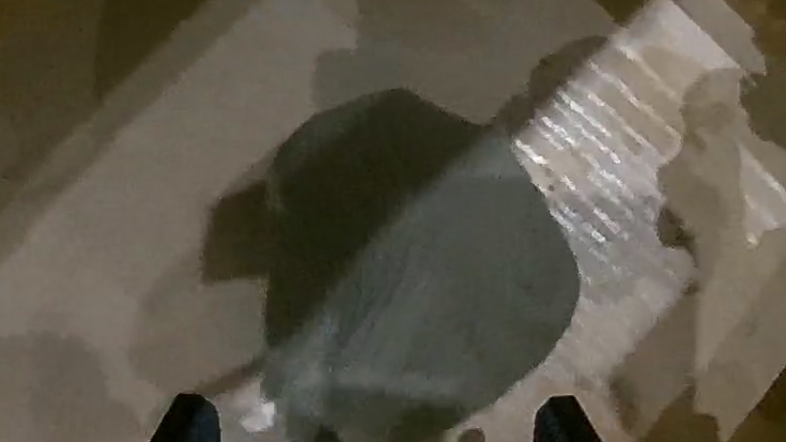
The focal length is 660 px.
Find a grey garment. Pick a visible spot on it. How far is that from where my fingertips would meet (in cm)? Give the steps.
Where the fingertips would meet: pixel (372, 393), depth ≈ 13.1 cm
Grey garment: pixel (424, 274), depth ≈ 18.3 cm
Forward = object depth - fingertip depth = 18.3 - 13.1 = 5.2 cm
Right of the fingertips ≈ 1.4 cm
Down from the fingertips ≈ -2.0 cm
Total distance = sqrt(forward^2 + right^2 + down^2) = sqrt(5.2^2 + 1.4^2 + (-2.0)^2) = 5.7 cm
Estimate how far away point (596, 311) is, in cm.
17.9
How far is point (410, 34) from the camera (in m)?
0.195
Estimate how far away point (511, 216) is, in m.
0.185
